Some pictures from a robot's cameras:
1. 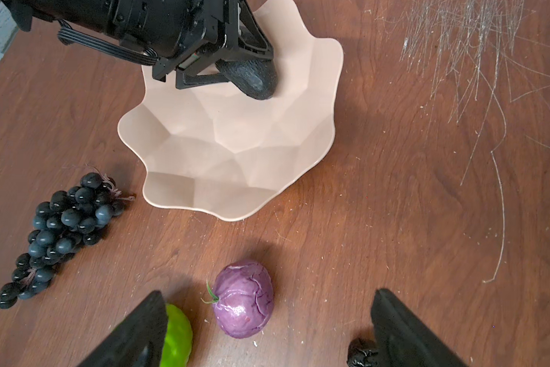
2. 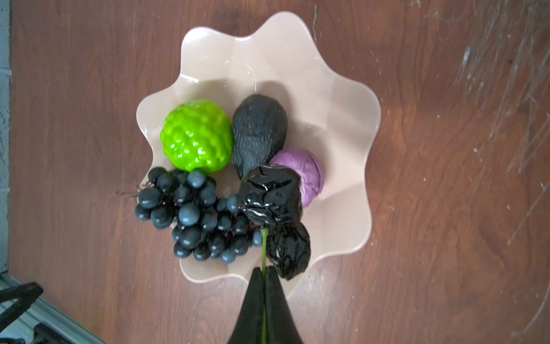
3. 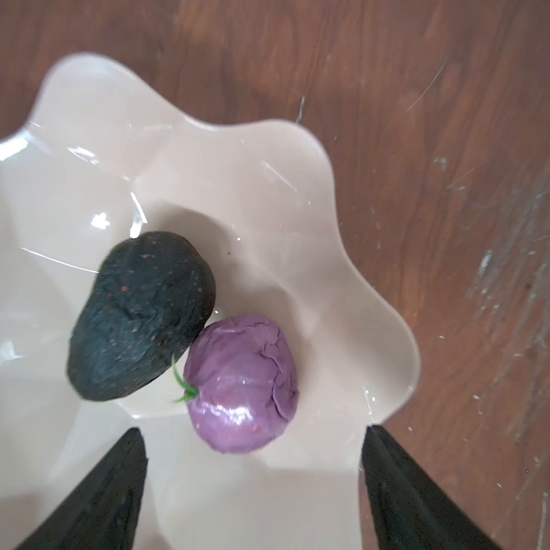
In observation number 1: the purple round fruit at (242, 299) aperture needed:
6 centimeters
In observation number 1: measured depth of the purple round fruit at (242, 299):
22 centimeters
